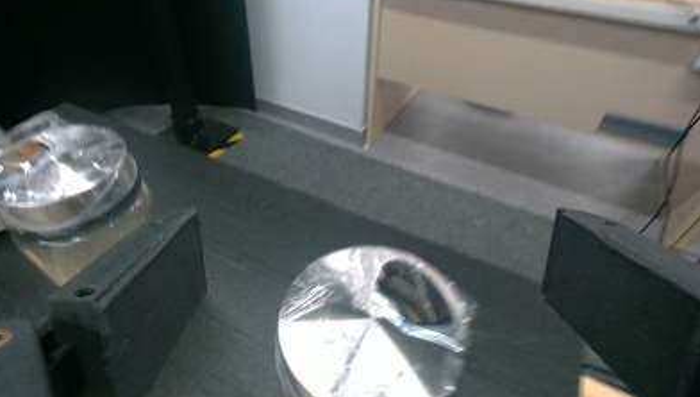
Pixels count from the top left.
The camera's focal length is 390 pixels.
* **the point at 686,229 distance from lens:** 1.34 m
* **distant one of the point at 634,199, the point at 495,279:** the point at 634,199
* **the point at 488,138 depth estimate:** 1.97 m
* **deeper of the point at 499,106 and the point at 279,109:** the point at 279,109
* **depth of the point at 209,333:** 0.24 m
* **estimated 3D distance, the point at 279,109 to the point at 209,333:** 1.86 m
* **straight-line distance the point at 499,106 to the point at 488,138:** 0.52 m
